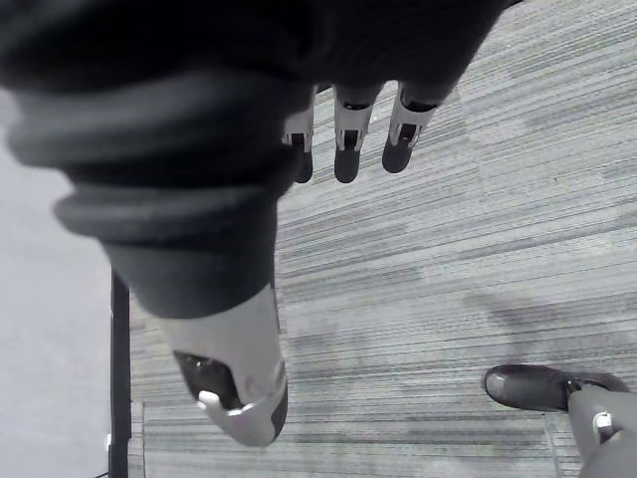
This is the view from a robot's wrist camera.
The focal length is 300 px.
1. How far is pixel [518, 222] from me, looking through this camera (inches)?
about 21.6 inches
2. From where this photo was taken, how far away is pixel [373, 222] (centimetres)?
about 66.2 centimetres
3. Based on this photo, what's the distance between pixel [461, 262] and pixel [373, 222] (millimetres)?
about 193 millimetres
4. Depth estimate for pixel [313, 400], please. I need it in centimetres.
about 63.4 centimetres
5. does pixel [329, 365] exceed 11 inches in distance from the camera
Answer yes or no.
yes
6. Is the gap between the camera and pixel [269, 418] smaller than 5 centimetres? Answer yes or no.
no
